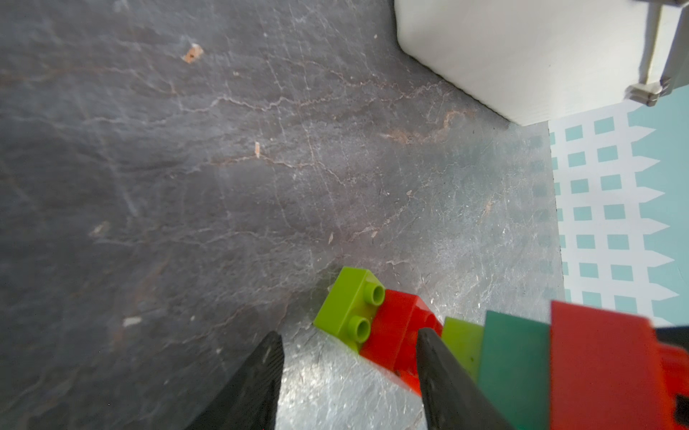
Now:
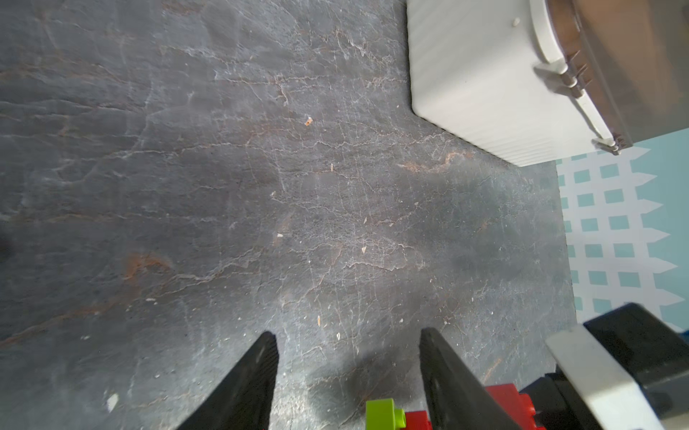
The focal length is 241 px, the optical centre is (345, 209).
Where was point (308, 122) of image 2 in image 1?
[192, 54]
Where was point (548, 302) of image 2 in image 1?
[544, 278]
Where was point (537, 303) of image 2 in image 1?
[536, 283]
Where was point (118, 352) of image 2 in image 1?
out of view
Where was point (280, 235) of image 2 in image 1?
[132, 322]
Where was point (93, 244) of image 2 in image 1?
out of view
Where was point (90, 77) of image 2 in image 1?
out of view
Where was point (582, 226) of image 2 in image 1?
[573, 187]
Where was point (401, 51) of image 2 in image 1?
out of view
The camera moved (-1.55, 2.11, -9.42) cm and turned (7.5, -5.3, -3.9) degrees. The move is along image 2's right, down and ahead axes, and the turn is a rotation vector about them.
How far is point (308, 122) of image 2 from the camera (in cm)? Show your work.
Match in image 1: (192, 54)
Lens distortion: small, but non-square pixels can throw off triangulation
Depth by eye ~ 19.8 cm
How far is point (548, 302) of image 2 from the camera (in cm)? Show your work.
Match in image 1: (544, 278)
Lens distortion: small
Corrected for the turn = (544, 278) rotated by (-7.5, 5.3, 3.9) degrees = (590, 338)
Parallax in x = 590 - 548 = 42 px
Pixels from centre = 590 - 345 = 245 px
Depth = (focal length * move right - pixels from centre * move ahead) / parallax = (241 * (-1.55) - 245 * (-9.42)) / 42 = (-373.55 - (-2307.9)) / 42 = 1934.35 / 42 = 46.1 cm
